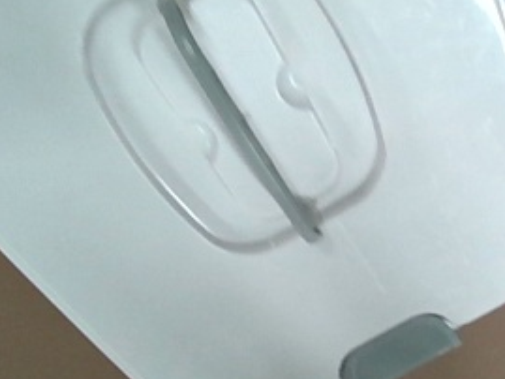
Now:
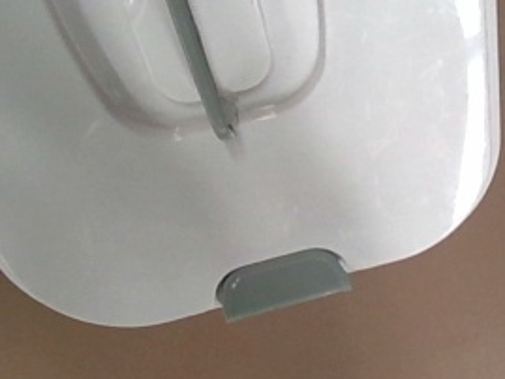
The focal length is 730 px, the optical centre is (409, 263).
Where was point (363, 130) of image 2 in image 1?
[435, 199]
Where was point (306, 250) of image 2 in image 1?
[411, 318]
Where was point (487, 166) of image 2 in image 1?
out of view
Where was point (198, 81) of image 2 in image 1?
[277, 197]
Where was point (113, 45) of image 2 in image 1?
[202, 187]
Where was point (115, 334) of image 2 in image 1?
out of view
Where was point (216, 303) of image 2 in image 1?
out of view
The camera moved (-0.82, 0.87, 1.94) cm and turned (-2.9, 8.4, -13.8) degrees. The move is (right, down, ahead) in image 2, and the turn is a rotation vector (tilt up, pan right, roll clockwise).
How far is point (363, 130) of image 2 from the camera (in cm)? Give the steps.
Match in image 1: (435, 199)
Lens distortion: small
Corrected for the turn = (435, 199) rotated by (2.9, -8.4, 13.8) degrees = (348, 157)
Disparity in y = 157 − 130 = 27 px
Pixels from centre = 157 − 263 = -106 px
Depth = (focal length × move down − pixels from centre × move ahead) ÷ disparity = (730 × 0.87 − (-106) × 1.94) ÷ 27 = (635.1 − (-205.64)) ÷ 27 = 840.74 ÷ 27 = 31.1 cm
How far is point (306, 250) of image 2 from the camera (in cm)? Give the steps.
Match in image 1: (411, 318)
Lens distortion: small
Corrected for the turn = (411, 318) rotated by (2.9, -8.4, 13.8) degrees = (295, 268)
Disparity in y = 268 − 250 = 18 px
Pixels from centre = 268 − 263 = 5 px
Depth = (focal length × move down − pixels from centre × move ahead) ÷ disparity = (730 × 0.87 − 5 × 1.94) ÷ 18 = (635.1 − 9.7) ÷ 18 = 625.4 ÷ 18 = 34.7 cm
